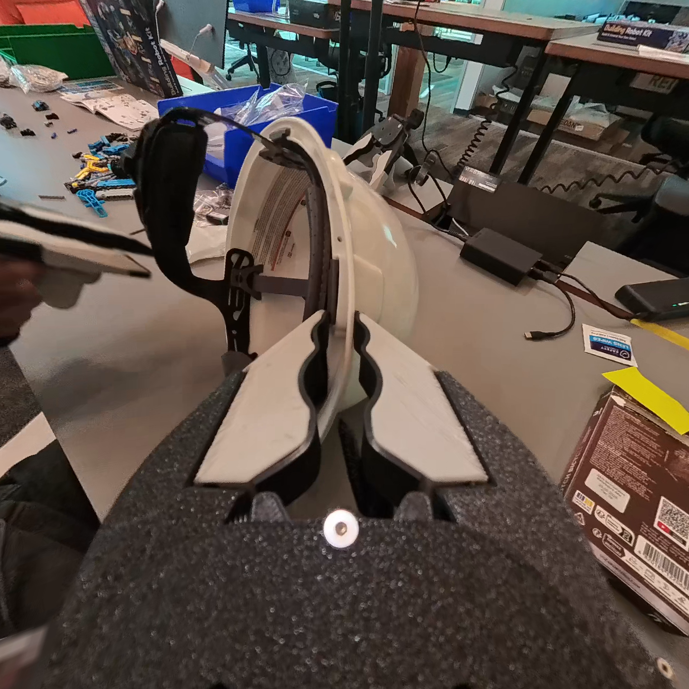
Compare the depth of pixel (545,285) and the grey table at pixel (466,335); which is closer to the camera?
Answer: The grey table at pixel (466,335).
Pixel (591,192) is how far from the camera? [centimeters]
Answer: Somewhere near 224.6 cm.
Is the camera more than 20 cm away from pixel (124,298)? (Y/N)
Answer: Y
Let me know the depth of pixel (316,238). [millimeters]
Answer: I'd say 156 mm.
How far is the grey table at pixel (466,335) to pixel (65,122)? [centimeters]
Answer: Close to 106.0 cm.
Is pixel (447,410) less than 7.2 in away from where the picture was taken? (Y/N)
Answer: Y
